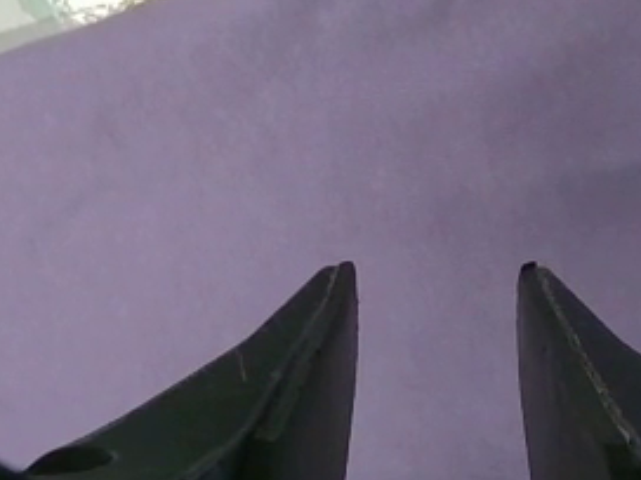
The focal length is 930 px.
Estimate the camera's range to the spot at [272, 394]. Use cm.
Roughly 9.4 cm
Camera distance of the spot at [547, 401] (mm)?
Roughly 108 mm
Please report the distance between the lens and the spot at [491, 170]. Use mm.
Roughly 185 mm
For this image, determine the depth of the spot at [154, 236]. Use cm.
Roughly 22.4 cm
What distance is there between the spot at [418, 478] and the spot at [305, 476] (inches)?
Roughly 4.9 in
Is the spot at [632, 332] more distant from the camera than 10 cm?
Yes
